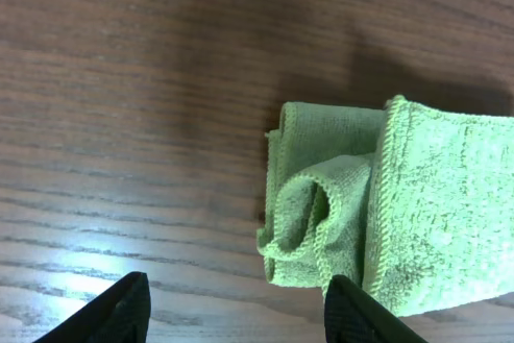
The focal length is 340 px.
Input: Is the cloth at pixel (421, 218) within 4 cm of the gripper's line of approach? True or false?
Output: False
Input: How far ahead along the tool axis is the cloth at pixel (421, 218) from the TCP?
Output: ~0.061 m
